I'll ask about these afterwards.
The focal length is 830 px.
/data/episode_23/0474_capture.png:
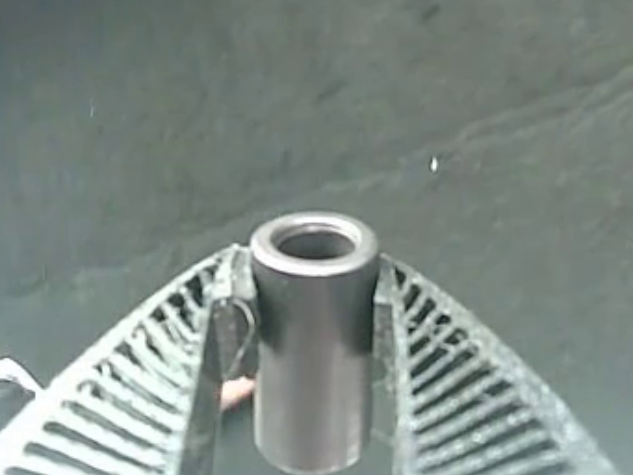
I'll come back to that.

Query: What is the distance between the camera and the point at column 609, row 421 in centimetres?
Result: 26.7 centimetres
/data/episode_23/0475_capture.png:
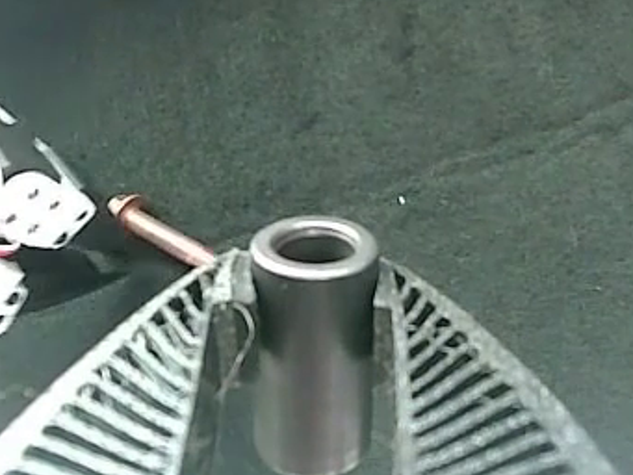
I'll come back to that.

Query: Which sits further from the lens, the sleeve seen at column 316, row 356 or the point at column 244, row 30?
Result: the point at column 244, row 30
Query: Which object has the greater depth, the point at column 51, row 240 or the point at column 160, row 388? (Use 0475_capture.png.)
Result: the point at column 51, row 240
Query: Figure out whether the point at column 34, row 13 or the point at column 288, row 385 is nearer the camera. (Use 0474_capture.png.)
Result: the point at column 288, row 385
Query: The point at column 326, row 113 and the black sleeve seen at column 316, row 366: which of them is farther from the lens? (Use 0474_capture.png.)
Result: the point at column 326, row 113
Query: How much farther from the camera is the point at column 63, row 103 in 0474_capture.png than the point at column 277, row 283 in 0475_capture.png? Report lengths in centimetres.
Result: 26.4 centimetres
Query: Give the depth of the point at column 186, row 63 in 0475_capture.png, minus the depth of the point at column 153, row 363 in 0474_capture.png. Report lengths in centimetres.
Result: 25.6 centimetres
